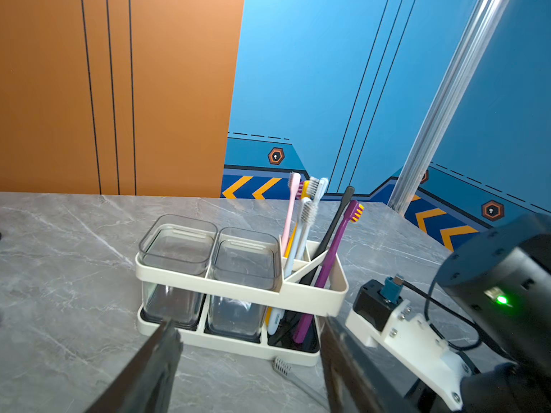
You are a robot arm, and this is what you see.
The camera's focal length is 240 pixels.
What is the forward (approach-axis) distance from the jaw tips to the white holder seen at x=241, y=290 in millimeters? No need to be exact.
117mm.
